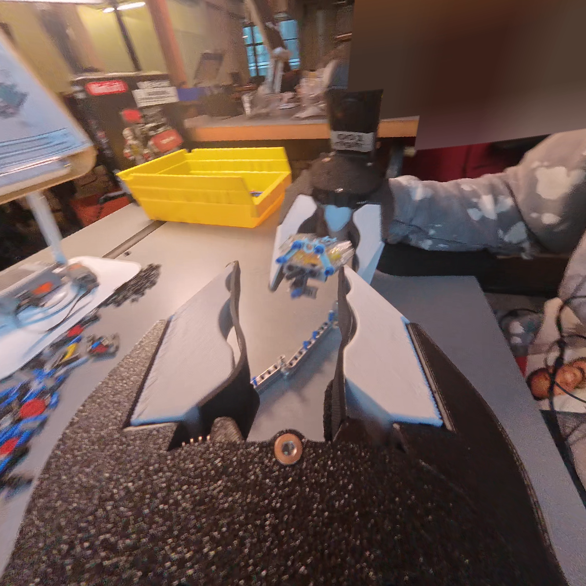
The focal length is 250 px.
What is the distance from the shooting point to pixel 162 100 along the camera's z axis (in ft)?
1.875

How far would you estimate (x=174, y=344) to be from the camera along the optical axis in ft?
0.271

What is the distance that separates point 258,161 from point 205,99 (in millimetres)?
523

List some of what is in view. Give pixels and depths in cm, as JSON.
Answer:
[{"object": "long grey beam", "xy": [294, 358], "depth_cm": 24.6}, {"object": "stand", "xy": [46, 227], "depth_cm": 34.7}]

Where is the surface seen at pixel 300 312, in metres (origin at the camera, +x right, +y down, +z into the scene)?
(0.009, 0.025, 0.309)

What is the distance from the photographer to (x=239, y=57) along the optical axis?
4295 mm

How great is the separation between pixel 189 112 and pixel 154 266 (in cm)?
74.5

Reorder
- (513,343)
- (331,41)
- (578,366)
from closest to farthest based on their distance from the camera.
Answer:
(578,366)
(513,343)
(331,41)

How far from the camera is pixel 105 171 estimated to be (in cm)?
178.9

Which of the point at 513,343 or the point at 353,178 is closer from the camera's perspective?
the point at 353,178

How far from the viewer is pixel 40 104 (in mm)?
299

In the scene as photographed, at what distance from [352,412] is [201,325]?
0.059m

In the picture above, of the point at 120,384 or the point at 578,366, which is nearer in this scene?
the point at 120,384

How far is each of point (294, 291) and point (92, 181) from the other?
2295 mm

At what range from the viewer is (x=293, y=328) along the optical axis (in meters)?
0.292

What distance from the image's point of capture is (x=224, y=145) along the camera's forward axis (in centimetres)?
69.1

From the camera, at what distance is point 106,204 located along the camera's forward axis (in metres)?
1.788

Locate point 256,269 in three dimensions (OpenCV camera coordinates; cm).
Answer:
(-5.8, -3.7, 38.7)
